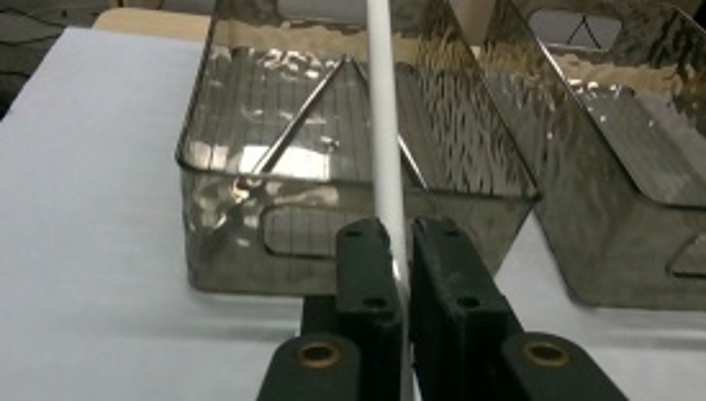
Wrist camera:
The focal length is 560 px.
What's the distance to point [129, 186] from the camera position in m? 0.319 m.
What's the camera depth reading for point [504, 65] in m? 0.417 m.
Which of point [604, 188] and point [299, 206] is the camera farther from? Point [604, 188].
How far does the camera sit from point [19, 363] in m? 0.227 m.
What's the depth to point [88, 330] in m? 0.244 m.
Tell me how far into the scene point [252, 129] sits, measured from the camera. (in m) 0.373 m.
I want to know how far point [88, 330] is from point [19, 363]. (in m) 0.029 m.
